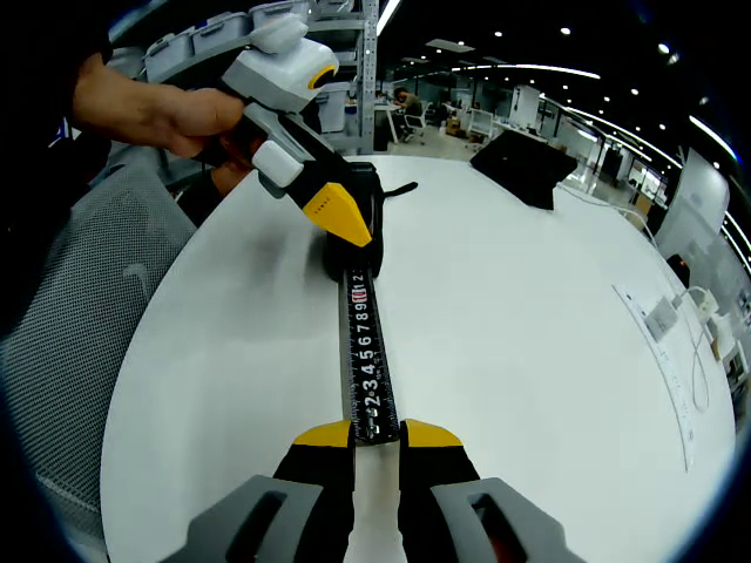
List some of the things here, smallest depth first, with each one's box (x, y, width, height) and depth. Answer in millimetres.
- gray plastic bin: [316, 82, 34, 51], 791 mm
- metal shelf: [322, 133, 41, 17], 845 mm
- white office chair: [405, 102, 27, 42], 3360 mm
- white office chair: [466, 109, 28, 41], 3728 mm

